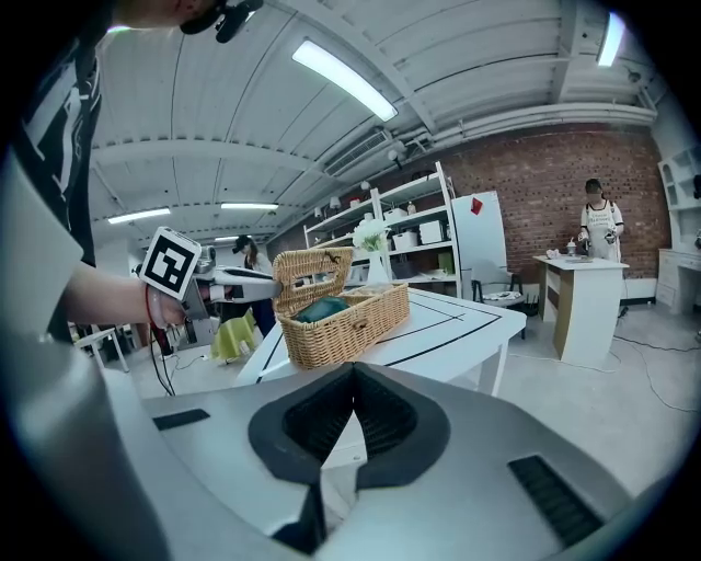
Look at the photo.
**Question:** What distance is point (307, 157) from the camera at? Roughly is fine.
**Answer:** Roughly 2438 mm from the viewpoint.

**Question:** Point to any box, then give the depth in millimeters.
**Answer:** (351, 319), 252 mm

